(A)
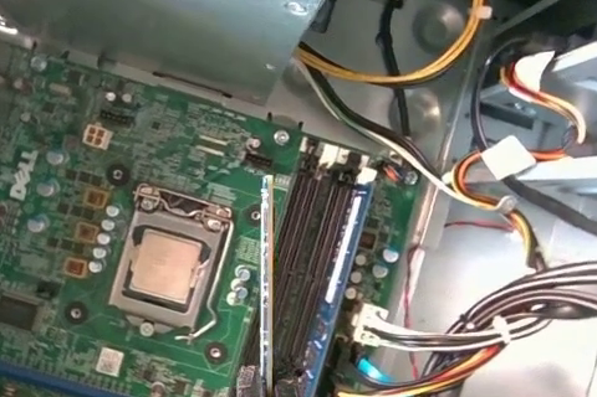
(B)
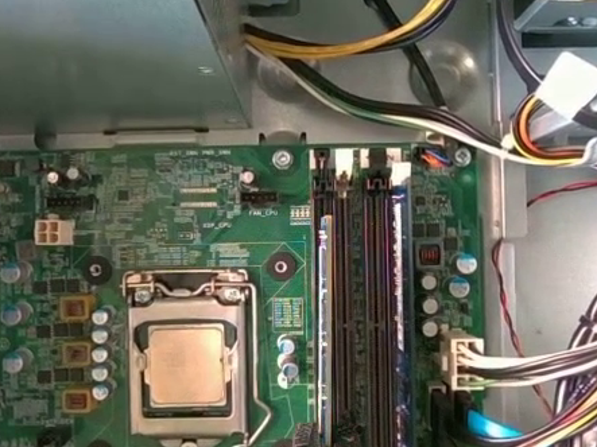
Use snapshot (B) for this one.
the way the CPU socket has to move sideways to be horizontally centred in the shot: right.
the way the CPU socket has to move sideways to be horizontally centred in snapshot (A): right.
